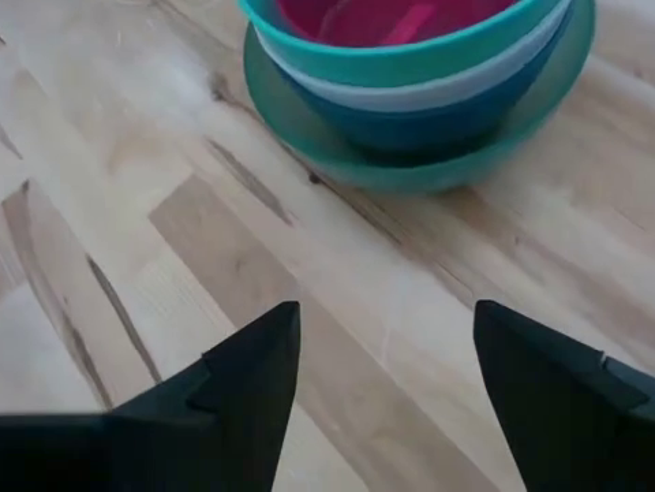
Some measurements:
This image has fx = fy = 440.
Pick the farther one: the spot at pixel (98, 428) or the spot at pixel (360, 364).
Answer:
The spot at pixel (360, 364).
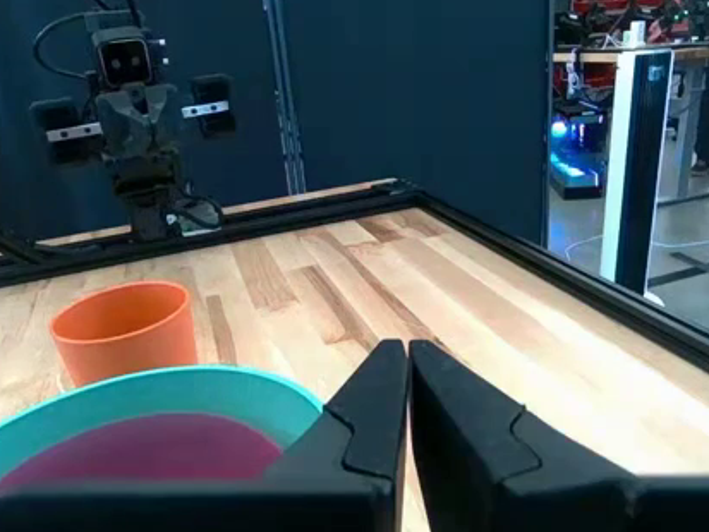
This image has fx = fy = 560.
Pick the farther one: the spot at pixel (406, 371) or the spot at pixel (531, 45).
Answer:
The spot at pixel (531, 45).
